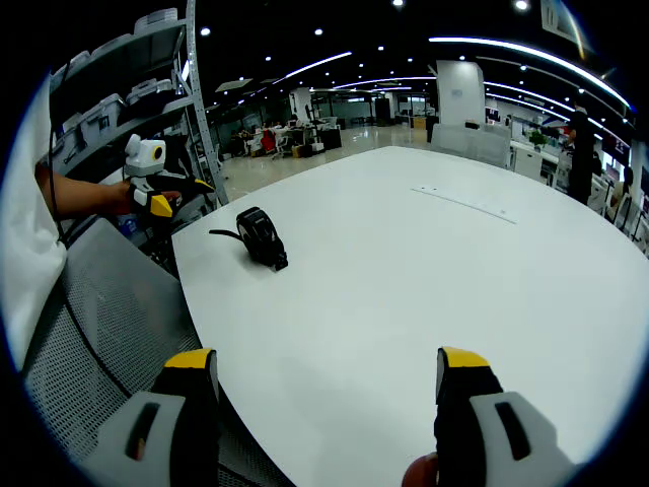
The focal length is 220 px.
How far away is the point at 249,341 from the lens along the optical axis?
9.10 inches

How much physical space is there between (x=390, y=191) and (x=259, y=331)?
46.3 centimetres

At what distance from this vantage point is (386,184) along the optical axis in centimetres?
57.9

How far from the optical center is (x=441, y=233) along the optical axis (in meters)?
0.353

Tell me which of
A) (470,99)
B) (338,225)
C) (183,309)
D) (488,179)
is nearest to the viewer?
(183,309)

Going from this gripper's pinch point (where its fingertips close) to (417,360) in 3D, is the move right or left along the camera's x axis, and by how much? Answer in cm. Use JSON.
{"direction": "right", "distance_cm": 8.7}

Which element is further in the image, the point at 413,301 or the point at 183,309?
the point at 183,309

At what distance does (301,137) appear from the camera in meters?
4.456

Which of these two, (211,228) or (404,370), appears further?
(211,228)

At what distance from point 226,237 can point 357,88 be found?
685.9 centimetres

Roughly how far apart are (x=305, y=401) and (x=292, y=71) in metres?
6.719

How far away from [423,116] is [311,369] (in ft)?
22.068

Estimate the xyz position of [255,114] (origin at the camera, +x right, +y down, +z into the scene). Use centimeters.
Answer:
(-214.7, -402.7, 512.6)

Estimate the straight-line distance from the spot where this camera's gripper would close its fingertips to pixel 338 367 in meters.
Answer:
0.090

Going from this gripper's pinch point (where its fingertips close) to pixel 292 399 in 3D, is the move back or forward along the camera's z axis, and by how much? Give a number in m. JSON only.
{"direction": "forward", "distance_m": 0.045}

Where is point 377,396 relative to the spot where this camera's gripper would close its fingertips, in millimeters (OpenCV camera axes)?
(42, 74, 38)

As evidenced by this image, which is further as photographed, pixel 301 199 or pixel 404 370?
pixel 301 199

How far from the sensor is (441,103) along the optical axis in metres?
3.961

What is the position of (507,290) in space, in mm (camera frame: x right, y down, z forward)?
(257, 57, 224)

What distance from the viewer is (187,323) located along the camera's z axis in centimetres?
28.1

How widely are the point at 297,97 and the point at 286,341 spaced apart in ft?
21.704

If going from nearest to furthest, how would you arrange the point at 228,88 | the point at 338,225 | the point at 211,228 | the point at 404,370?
the point at 404,370 → the point at 338,225 → the point at 211,228 → the point at 228,88

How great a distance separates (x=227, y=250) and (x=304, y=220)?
0.576 feet

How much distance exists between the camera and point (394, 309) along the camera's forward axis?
243mm

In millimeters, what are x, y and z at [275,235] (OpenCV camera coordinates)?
(-84, -24, 334)

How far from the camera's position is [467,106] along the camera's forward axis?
3538 mm

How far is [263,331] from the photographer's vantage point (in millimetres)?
242
